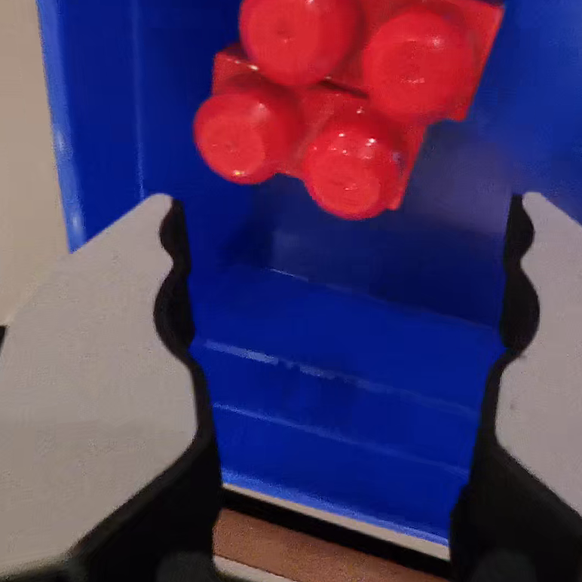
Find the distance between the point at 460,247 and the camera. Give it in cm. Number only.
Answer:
24.9
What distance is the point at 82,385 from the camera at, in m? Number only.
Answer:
0.084
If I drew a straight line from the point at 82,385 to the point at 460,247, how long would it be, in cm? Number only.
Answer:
19.6
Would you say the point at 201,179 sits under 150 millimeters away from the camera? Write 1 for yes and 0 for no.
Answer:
0
